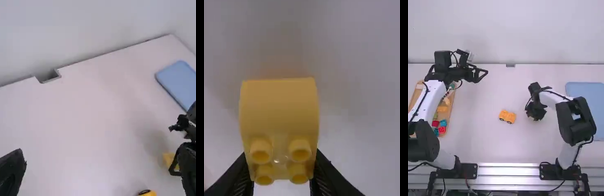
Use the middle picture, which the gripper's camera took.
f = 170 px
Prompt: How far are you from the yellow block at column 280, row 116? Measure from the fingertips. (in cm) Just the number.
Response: 4.1

